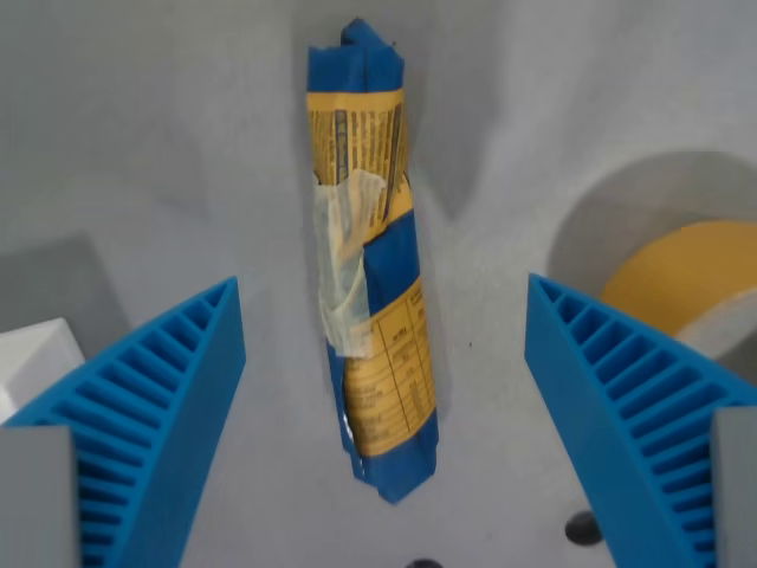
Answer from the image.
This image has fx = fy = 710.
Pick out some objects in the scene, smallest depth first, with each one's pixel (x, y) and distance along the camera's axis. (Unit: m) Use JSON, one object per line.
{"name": "blue and yellow wrapped package", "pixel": [373, 310], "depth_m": 0.222}
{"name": "yellow tape roll", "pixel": [670, 284], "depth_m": 0.224}

